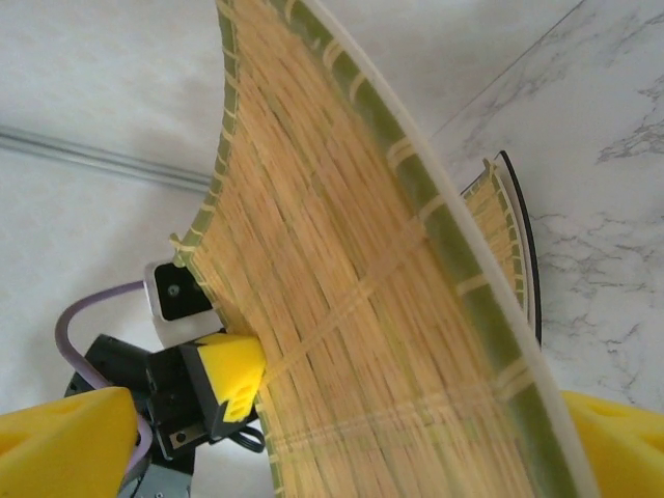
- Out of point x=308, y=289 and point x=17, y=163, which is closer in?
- Point x=308, y=289.
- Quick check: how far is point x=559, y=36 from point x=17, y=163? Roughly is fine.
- 0.86 metres.
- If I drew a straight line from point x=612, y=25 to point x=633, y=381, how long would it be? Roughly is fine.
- 0.29 metres.
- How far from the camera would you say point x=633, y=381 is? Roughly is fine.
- 0.27 metres.
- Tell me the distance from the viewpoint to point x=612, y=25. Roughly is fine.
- 0.34 metres.
